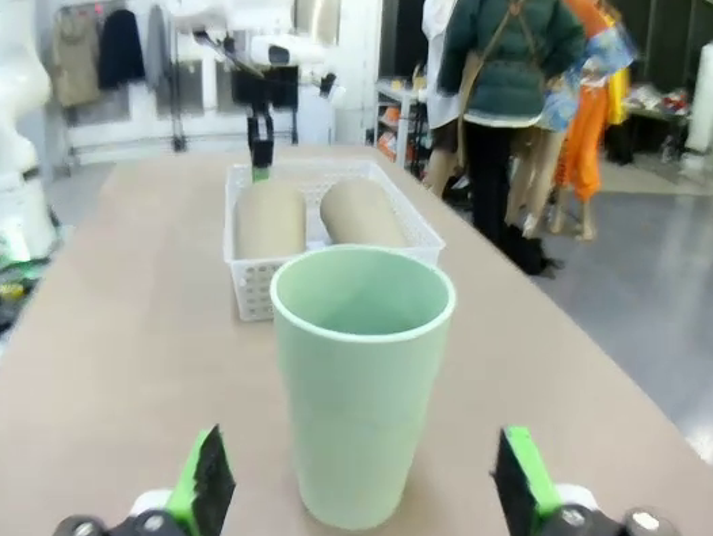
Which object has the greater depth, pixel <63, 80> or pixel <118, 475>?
That's pixel <63, 80>.
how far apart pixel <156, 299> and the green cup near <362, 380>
About 37.3cm, straight-line.
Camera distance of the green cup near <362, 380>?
20.6cm or so.
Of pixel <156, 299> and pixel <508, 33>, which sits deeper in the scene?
Pixel <508, 33> is more distant.
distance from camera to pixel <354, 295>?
Estimated at 26.9cm.
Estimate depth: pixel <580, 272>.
That's 245.8cm.
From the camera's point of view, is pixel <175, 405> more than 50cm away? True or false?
False
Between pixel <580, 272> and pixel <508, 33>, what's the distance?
Around 133.5cm, point to point.
